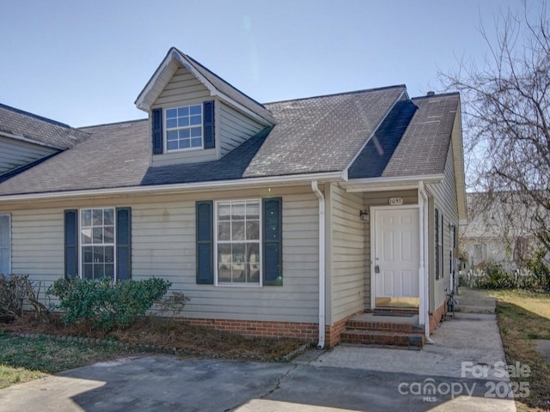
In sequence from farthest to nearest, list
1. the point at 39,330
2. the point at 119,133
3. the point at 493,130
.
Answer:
the point at 119,133 > the point at 493,130 > the point at 39,330

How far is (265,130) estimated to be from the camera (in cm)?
1173

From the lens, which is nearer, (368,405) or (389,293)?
(368,405)

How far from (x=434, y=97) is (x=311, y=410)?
10.0 meters

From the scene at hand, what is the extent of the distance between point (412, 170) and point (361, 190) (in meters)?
1.06

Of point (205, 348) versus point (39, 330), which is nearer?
point (205, 348)

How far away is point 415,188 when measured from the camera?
895 cm

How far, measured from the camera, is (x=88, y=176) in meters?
11.2

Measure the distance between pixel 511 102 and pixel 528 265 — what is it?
11.4 m

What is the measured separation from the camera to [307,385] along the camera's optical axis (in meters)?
6.25

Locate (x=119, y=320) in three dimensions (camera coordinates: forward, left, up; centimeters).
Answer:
(891, 276, -204)

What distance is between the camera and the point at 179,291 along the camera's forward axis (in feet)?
31.6

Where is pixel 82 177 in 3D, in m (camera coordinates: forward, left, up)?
(11.23, 4.33, 0.65)

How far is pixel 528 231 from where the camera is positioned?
12531mm

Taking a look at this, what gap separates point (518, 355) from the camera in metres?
7.89

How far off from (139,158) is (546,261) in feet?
54.1

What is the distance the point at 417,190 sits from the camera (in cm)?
1001

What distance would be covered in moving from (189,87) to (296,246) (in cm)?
429

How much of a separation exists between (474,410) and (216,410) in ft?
9.03

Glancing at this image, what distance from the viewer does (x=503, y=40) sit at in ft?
37.8

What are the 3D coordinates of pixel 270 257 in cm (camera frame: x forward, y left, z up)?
(886, 8, -91)

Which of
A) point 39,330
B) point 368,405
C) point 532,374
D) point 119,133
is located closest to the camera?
point 368,405

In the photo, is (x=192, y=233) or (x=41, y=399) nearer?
(x=41, y=399)
